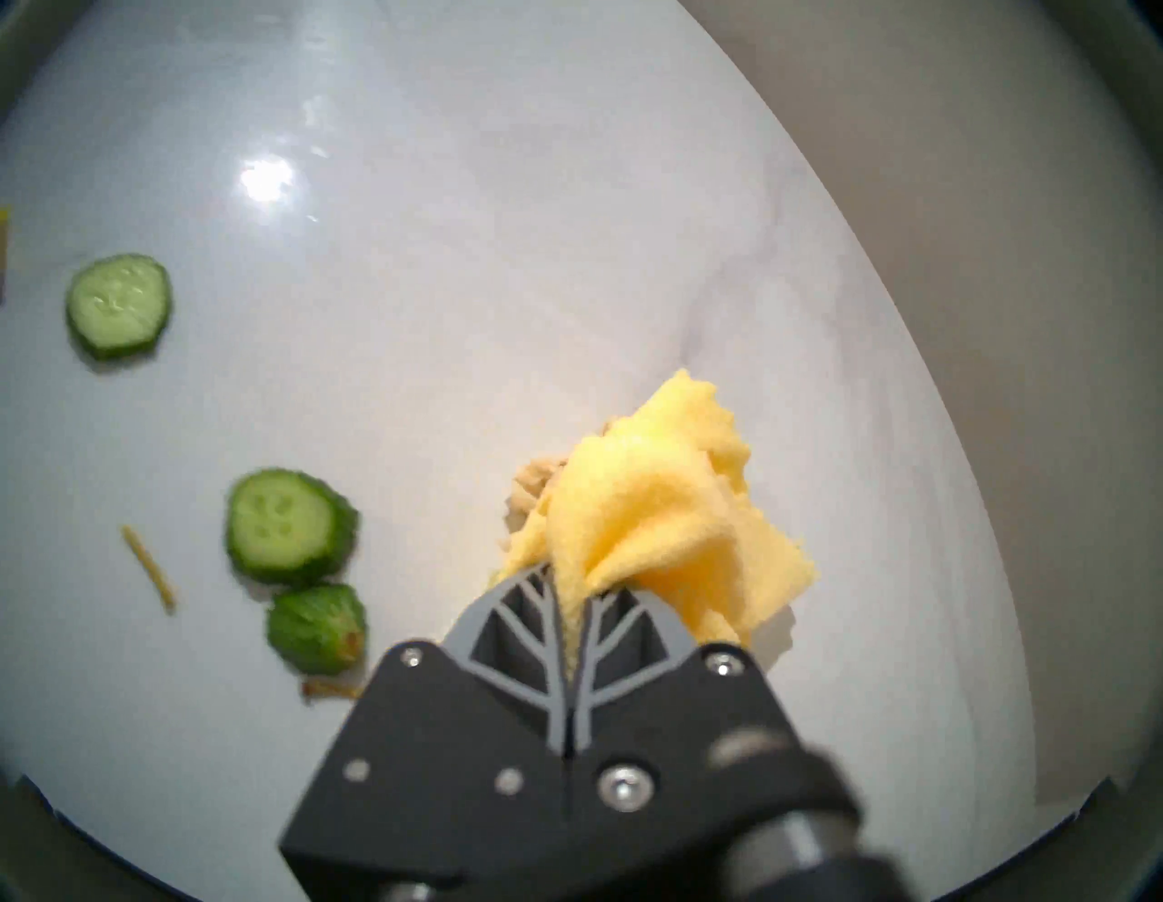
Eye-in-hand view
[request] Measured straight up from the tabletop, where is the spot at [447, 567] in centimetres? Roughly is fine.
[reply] Its height is 0 centimetres.
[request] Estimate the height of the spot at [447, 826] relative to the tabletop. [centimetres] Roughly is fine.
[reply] Its height is 6 centimetres.
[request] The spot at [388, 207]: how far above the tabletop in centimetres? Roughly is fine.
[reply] Its height is 0 centimetres.
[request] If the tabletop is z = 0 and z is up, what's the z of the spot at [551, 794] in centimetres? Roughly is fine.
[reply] It's 7 centimetres up.
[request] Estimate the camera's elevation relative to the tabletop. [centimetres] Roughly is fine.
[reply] The camera is at 12 centimetres.
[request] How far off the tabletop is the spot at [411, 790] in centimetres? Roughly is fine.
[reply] Its height is 5 centimetres.
